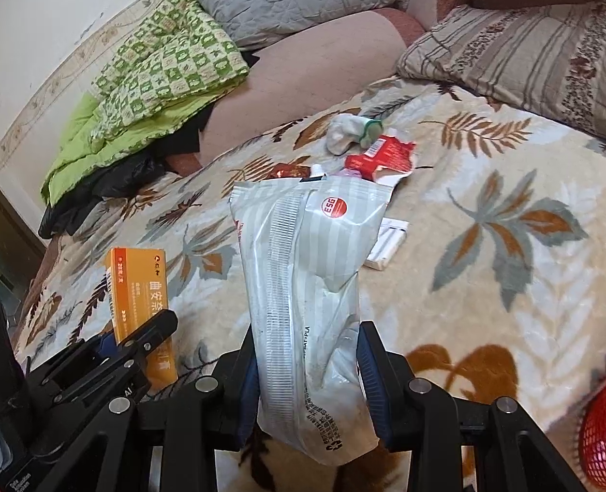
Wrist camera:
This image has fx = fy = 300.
(1) How far off is the grey-white plastic pouch at (306,285) from whoever took this picture?
Solution: 4.1 inches.
(2) what is distance between the spot at (106,43) and the spot at (271,97)
Solution: 27.4 inches.
(3) Can you tell how far the spot at (209,161) is from the camera?
Solution: 28.7 inches.
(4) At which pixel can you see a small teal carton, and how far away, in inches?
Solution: No small teal carton in view.
